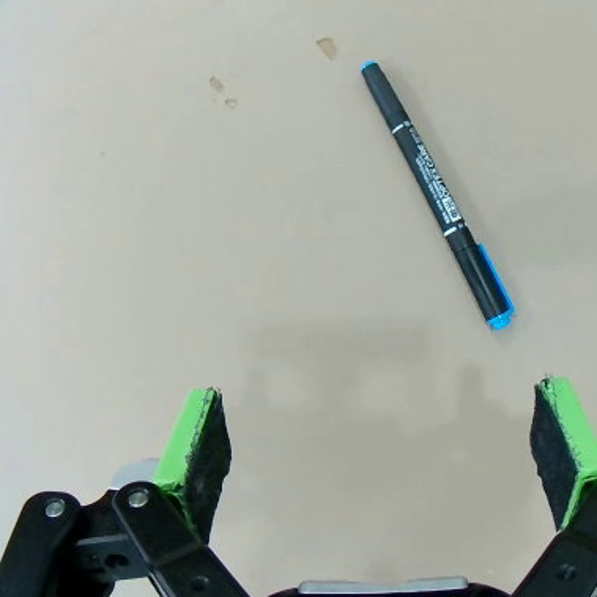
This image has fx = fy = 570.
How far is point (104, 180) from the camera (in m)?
0.276
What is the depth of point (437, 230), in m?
0.248
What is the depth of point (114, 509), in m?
0.094
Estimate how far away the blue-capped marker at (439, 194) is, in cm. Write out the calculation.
Physical span ≈ 13.2 cm
Edges: (372, 61), (506, 325)
Apparent span = √((506 − 372)² + (325 − 61)²) = 296 px
Depth = focal length × physical span ÷ apparent span = 570 × 13.2 ÷ 296 = 25.4 cm
